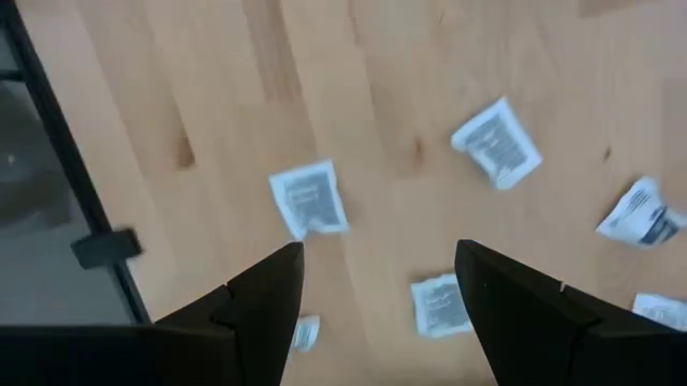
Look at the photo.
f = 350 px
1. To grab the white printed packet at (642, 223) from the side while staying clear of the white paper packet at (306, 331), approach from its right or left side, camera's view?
right
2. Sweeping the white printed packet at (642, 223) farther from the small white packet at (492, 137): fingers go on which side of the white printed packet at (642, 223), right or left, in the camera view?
left
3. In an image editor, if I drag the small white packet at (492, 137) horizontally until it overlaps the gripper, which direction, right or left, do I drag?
left
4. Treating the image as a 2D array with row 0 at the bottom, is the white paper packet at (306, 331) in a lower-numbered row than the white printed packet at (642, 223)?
yes
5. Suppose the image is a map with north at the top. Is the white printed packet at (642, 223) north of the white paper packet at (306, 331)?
yes
